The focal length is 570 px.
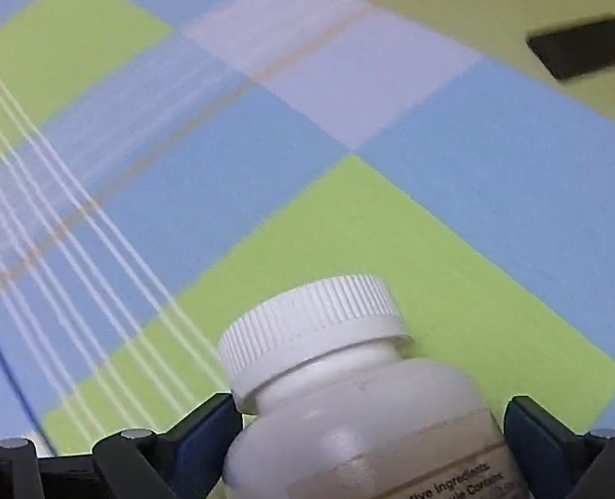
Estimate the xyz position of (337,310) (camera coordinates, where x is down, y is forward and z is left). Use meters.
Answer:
(0.014, 0.133, -0.007)

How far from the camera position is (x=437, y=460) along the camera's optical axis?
10.9cm

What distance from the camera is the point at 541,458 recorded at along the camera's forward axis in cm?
11.2

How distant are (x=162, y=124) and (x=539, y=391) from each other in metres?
0.217

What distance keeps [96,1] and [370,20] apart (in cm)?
20.2

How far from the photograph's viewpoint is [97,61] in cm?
32.2

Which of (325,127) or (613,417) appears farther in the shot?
(325,127)

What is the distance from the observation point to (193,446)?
0.395 feet

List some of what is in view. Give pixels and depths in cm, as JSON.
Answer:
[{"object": "white plastic bottle", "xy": [368, 447], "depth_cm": 10.8}, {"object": "ribbed white cap", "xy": [318, 322], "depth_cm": 13.1}, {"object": "tabletop", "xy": [86, 143], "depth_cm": 28.4}, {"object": "black phone", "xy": [586, 48], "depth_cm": 65.1}]

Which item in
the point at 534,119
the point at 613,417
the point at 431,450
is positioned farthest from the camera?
the point at 534,119

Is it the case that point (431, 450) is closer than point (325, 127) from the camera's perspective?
Yes

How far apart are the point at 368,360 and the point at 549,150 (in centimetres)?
16.7

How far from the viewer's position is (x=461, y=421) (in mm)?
115

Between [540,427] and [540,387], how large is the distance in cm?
7.9

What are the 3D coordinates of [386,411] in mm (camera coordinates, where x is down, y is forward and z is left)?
(33, 112, -16)

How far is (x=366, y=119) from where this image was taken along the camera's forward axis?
265 millimetres

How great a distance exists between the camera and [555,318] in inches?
7.93

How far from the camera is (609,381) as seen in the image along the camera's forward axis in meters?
0.185
